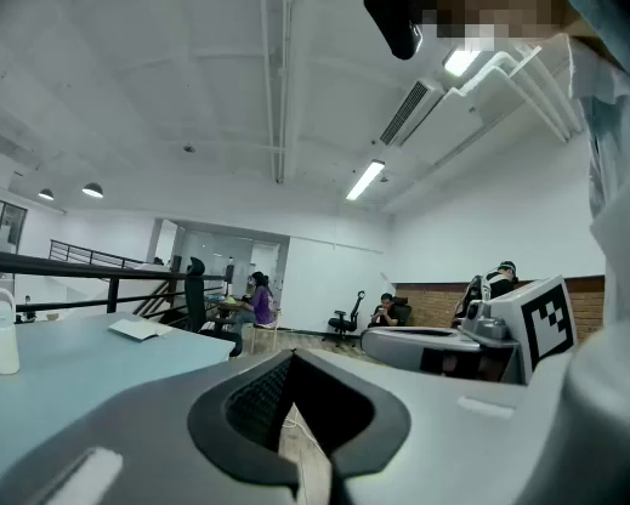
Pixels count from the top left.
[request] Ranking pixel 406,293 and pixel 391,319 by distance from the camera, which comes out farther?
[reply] pixel 406,293
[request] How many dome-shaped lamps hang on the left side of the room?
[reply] Two
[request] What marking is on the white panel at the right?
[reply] It has a black square marker with a blocky white pattern inside it.
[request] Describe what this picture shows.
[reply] A wide-angle view of a bright white office-like room with people sitting in the background, a light blue table on the left and grey and white equipment in the foreground.
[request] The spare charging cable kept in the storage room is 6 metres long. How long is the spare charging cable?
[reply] 6 metres
